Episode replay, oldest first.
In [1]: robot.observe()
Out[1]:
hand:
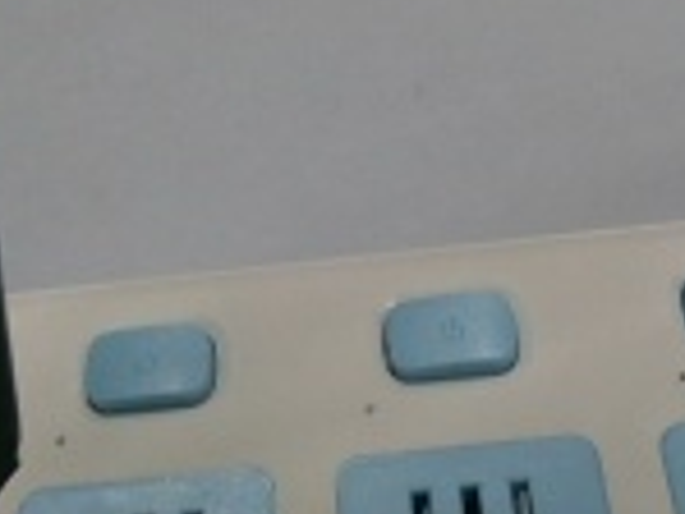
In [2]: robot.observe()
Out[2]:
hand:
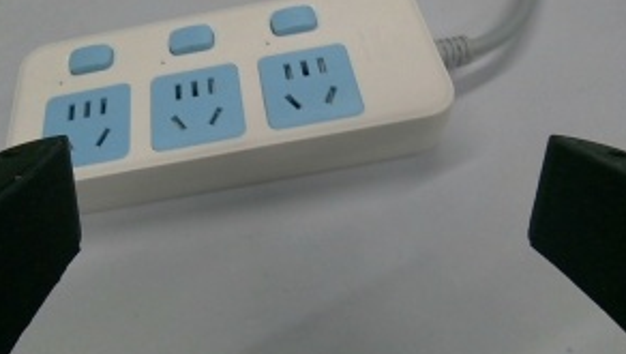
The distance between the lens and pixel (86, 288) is 0.170 m.
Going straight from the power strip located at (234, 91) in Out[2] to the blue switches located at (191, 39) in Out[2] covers 0.032 m.
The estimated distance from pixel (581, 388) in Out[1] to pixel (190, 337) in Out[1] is 0.054 m.
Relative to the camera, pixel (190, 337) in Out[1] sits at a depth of 0.141 m.
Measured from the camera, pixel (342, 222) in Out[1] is 0.185 m away.
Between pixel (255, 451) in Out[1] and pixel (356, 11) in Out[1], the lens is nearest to pixel (255, 451) in Out[1].
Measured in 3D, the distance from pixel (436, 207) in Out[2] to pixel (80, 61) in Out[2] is 0.150 m.
